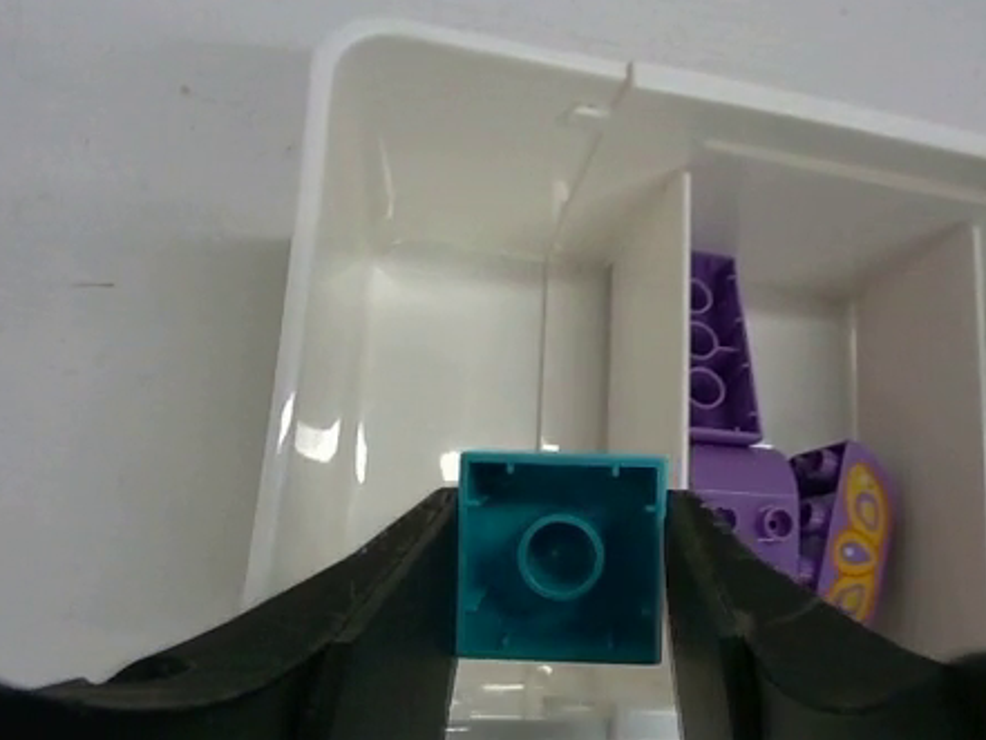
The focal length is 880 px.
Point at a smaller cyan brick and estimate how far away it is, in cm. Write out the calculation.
Pixel: (557, 528)
Endpoints: (558, 659), (563, 453)
Span in the image = sqrt((563 - 558)^2 + (659 - 453)^2) = 206 px
True span: about 3.2 cm
Distance from the camera = focal length * true span / span in the image = 880 * 3.2 / 206 = 13.7 cm
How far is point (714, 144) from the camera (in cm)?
20.9
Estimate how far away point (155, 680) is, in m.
0.069
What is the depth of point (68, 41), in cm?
24.8
